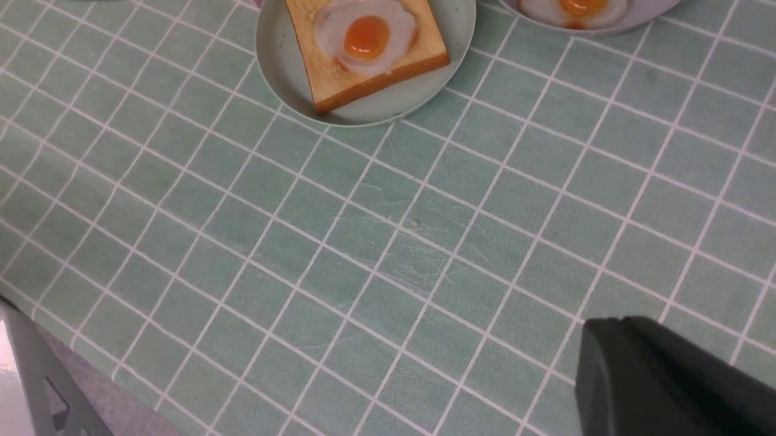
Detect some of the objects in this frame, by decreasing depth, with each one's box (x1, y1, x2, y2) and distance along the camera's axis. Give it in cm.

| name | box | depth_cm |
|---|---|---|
| white plate | [256, 0, 476, 127] | 48.9 |
| bread slice | [286, 0, 450, 114] | 45.3 |
| fried egg | [313, 0, 417, 76] | 44.9 |

